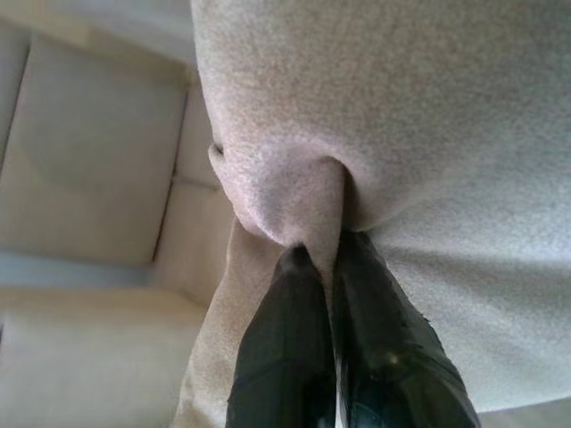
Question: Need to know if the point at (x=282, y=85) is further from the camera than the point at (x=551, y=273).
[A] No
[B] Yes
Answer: A

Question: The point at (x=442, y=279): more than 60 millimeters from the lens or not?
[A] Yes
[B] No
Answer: A

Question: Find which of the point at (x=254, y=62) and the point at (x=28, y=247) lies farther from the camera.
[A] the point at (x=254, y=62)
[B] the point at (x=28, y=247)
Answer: B

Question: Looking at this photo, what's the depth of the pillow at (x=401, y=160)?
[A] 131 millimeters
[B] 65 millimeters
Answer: B

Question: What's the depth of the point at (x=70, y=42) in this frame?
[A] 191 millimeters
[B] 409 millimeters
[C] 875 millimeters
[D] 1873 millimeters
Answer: C

